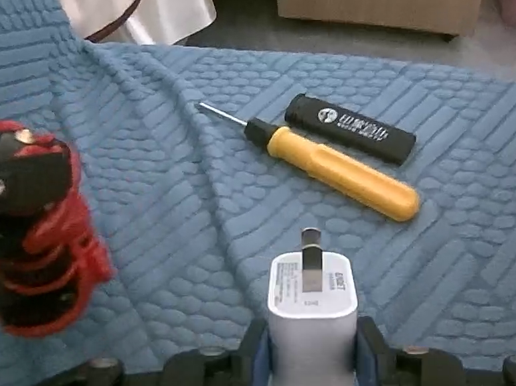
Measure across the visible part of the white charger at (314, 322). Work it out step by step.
True span ≈ 2.2 cm
Edge pixels: (267, 322), (356, 322)
Apparent span = 356 - 267 = 89 px
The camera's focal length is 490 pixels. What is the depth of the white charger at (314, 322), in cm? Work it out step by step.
Depth = focal length * true span / apparent span = 490 * 2.2 / 89 = 12.1 cm
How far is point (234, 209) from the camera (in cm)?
27.7
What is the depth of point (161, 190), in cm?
29.3
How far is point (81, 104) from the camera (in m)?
0.340
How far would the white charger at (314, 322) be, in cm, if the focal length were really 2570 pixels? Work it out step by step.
Depth = focal length * true span / apparent span = 2570 * 2.2 / 89 = 63.5 cm
